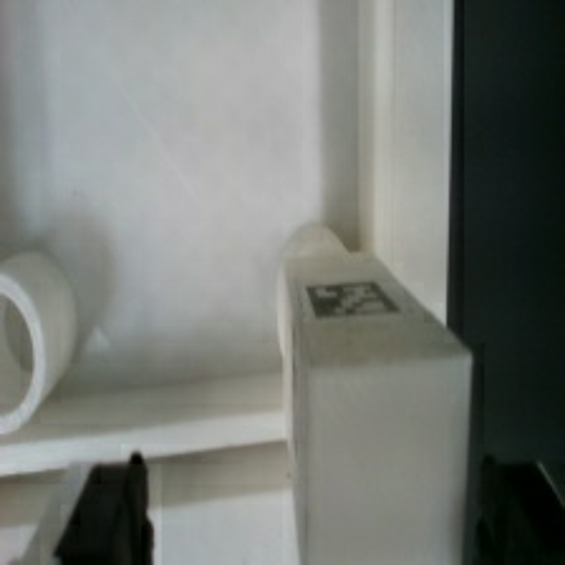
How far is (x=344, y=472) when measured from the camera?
77mm

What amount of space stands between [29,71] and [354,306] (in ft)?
0.45

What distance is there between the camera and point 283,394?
0.510 ft

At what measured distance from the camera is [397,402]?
0.247 ft

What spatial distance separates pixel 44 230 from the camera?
15.9 cm

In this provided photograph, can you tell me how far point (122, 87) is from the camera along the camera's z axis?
15.6 centimetres

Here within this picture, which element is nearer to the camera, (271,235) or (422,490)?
(422,490)

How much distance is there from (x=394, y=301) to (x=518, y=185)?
10.7cm

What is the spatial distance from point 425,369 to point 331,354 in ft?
0.06

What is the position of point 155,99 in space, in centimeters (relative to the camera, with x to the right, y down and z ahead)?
(-5.2, -3.9, 15.7)

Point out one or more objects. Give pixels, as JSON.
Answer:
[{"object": "round corner socket", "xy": [26, 329]}]

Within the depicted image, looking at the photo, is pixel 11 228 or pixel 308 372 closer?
pixel 308 372

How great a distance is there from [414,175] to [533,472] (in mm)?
77

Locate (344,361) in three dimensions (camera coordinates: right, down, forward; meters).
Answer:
(0.011, 0.009, 0.076)

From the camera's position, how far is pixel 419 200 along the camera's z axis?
0.469 ft

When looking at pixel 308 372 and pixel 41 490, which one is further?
pixel 41 490

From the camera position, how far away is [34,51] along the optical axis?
15.2 centimetres

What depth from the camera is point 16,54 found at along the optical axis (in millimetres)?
152
